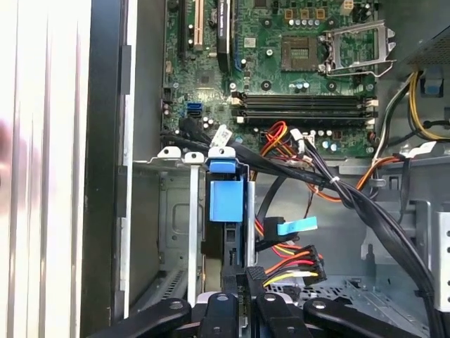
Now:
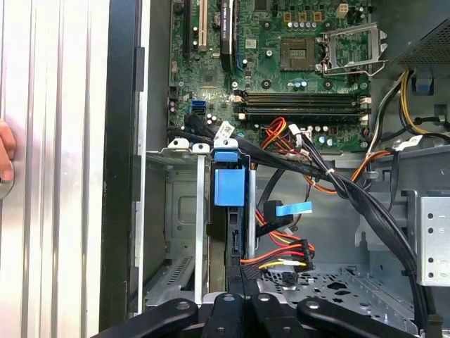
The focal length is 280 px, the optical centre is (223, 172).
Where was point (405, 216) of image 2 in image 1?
[413, 225]
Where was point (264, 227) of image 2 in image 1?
[264, 242]
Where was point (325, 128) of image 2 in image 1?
[328, 132]
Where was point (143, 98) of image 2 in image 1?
[129, 102]
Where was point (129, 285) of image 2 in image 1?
[114, 311]
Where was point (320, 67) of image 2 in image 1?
[324, 67]
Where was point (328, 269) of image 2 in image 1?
[332, 281]
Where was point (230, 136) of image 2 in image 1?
[227, 143]
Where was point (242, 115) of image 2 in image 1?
[241, 119]
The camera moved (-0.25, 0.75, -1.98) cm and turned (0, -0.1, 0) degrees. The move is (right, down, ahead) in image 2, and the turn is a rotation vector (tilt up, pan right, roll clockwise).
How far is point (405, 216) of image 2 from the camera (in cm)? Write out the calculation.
In image 1: (413, 225)
Lens distortion: small
Without the rotation = (413, 225) rotated by (0, 0.1, 0) degrees = (414, 225)
Disparity in x = 414 - 405 = 9 px, too small to triangulate
Estimated depth: about 33.7 cm
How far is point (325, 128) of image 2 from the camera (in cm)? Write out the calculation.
In image 1: (328, 132)
Lens distortion: small
Without the rotation = (328, 132) rotated by (0, 0.1, 0) degrees = (329, 132)
Disparity in x = 329 - 325 = 4 px, too small to triangulate
Estimated depth: about 32.7 cm
